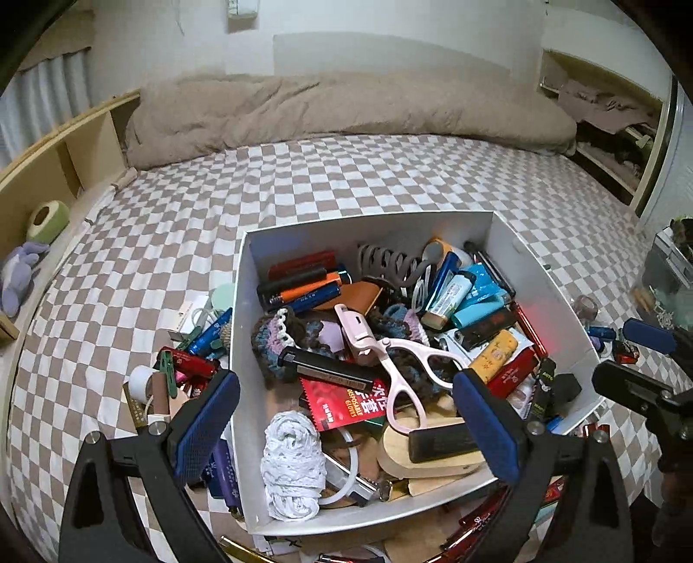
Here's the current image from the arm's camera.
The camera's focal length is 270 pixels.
### Ranking the point at [477, 207] and the point at [365, 310] by distance from the camera, which comes out farther?
the point at [477, 207]

### Could you work out the distance between the point at [362, 198] and the point at [209, 338]?
roughly 15.1 inches

### Tell me the distance from the camera to the point at [368, 393].
roughly 7.7 inches

### depth from camera for the point at [387, 97]
roughly 28.2 inches

### Which is the more faraway one, the point at [209, 338] or the point at [362, 198]?
the point at [362, 198]

### How far off is the point at [479, 292] from whoever took this picture?
roughly 10.1 inches

